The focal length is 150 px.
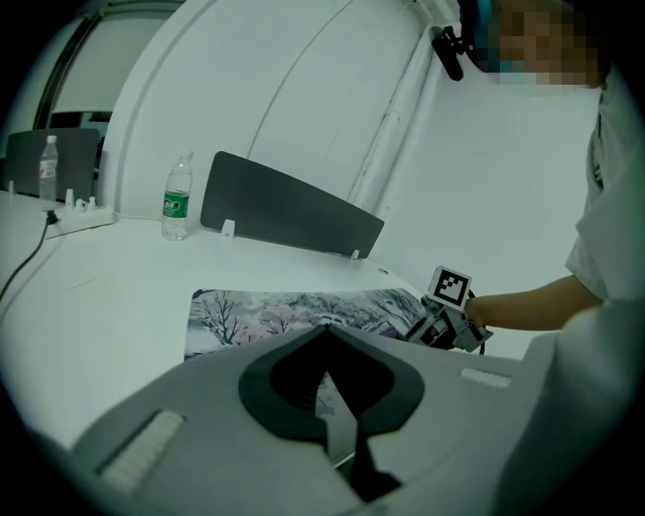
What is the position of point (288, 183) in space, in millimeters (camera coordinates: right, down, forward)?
(-123, -236, 474)

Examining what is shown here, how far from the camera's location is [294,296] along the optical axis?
33.4cm

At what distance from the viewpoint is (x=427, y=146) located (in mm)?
754

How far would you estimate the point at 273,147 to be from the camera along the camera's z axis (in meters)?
0.493

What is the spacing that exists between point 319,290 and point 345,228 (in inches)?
14.68

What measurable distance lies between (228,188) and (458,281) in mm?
604

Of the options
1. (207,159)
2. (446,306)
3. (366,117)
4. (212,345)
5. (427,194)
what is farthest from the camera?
(427,194)

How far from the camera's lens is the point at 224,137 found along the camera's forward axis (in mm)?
390

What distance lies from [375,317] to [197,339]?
385 mm

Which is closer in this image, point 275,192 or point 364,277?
point 275,192

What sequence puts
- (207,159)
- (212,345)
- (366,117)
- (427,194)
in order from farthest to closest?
(427,194), (366,117), (207,159), (212,345)

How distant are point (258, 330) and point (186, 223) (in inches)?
19.49

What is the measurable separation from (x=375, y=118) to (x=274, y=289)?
0.915m

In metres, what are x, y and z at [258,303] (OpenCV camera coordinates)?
(-0.127, 0.094, 0.266)

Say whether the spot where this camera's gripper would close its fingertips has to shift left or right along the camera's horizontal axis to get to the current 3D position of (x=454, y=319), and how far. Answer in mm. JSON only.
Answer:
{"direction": "right", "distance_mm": 205}

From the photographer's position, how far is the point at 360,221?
70.5 centimetres

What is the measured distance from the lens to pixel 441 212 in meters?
0.721

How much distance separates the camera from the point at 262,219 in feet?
1.618

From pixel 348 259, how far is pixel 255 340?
2.069 feet

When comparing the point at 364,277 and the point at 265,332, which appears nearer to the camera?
the point at 265,332

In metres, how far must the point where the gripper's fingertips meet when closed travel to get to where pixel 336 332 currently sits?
0.015

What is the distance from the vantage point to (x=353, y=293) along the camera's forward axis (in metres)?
0.457

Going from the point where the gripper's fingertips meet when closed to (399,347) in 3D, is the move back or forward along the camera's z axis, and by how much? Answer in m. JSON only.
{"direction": "back", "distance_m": 0.037}

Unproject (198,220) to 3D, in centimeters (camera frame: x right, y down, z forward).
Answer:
(-45.6, -12.2, 44.4)

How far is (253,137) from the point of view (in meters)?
0.439

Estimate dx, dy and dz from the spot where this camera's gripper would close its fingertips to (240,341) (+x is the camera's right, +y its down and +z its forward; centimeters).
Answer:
(-13.0, 7.2, 7.4)

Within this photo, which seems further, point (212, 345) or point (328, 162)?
point (328, 162)
